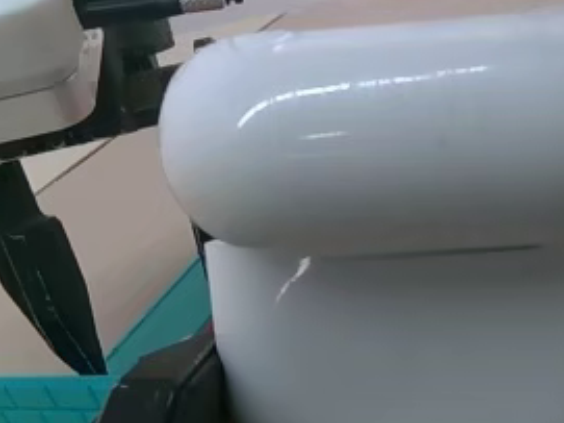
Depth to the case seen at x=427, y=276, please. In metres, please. 0.081 metres
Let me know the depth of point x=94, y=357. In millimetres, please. 230 millimetres
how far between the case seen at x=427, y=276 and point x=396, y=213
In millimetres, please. 13 millimetres
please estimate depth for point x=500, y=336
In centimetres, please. 8.0 centimetres
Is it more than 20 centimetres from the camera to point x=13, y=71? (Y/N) N
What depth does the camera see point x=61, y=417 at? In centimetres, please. 20.4 centimetres
